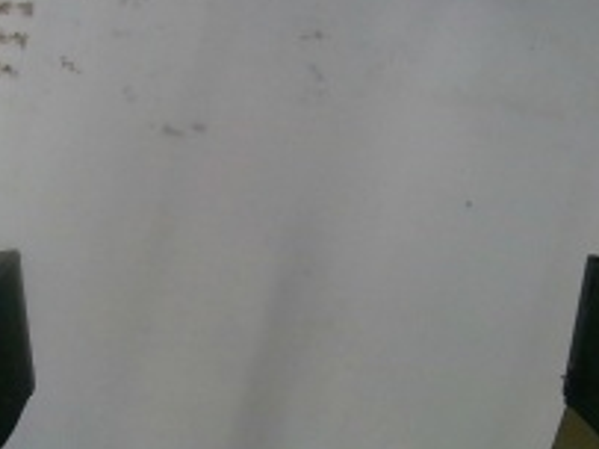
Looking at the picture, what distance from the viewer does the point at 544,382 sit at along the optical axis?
23.5cm

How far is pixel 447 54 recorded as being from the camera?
0.742ft

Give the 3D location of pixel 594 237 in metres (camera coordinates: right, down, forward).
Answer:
(0.101, 0.005, 0.231)

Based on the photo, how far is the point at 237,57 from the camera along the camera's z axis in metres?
0.23

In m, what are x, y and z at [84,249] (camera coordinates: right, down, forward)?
(-0.080, 0.009, 0.229)

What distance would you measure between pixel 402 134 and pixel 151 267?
10.1 centimetres

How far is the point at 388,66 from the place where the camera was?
0.23 metres

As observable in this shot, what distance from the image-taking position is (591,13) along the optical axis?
22.6 cm

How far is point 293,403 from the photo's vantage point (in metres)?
0.23

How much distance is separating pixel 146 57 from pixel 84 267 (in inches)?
3.12

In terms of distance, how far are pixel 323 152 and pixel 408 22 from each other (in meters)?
0.05

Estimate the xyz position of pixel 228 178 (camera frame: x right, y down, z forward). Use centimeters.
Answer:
(-2.6, -1.6, 22.8)

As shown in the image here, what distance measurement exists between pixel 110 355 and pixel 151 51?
0.11 m

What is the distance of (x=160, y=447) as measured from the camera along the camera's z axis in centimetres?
23.6

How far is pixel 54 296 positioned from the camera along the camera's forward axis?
0.23 metres

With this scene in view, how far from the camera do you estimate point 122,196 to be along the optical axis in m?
0.23

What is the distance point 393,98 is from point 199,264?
3.54 inches

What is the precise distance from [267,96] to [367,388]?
0.363 feet
